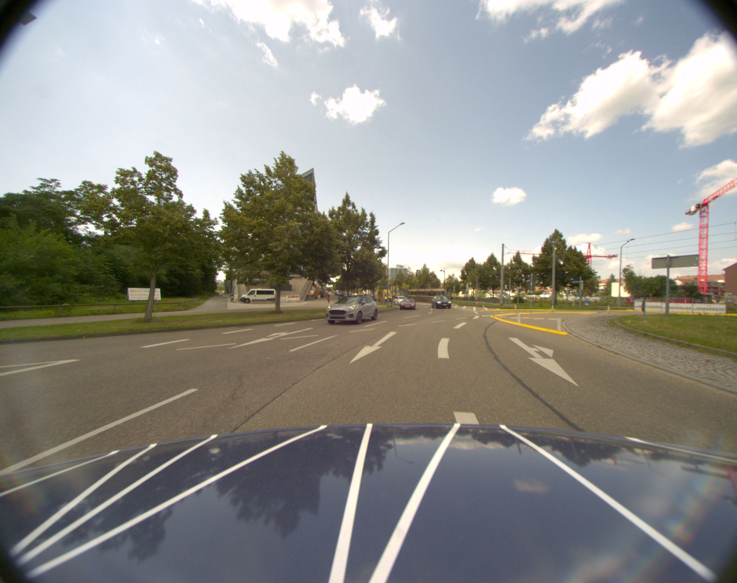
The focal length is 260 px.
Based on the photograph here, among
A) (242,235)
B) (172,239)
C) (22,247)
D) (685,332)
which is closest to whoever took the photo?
(685,332)

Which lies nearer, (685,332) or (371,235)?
(685,332)

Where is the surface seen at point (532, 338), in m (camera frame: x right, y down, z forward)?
(6.03, 1.63, 9.60)

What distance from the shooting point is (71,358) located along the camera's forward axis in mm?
6892

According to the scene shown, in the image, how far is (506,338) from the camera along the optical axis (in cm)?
985

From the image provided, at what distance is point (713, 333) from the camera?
369 inches

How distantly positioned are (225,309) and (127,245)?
13281mm

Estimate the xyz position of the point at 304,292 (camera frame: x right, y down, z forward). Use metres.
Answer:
(-12.66, -0.32, 49.80)

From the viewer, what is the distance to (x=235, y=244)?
18.1 m

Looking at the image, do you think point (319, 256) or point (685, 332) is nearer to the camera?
point (685, 332)

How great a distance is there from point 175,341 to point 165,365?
3.70 metres

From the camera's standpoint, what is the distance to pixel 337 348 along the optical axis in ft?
26.4

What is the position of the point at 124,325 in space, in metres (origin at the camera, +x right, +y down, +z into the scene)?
(-12.48, 1.59, 13.18)

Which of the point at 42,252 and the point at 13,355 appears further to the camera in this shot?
the point at 42,252

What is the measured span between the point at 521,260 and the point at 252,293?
58.1 meters

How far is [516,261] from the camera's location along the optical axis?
61422 mm

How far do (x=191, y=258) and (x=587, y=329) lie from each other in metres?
20.2

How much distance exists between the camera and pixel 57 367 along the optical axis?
19.8 feet

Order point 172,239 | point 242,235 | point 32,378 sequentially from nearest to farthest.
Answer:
point 32,378, point 172,239, point 242,235

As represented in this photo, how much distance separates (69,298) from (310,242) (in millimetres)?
24993

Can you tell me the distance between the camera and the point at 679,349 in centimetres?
717

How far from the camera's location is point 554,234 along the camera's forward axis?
5178 cm

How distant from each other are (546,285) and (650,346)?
54172 millimetres
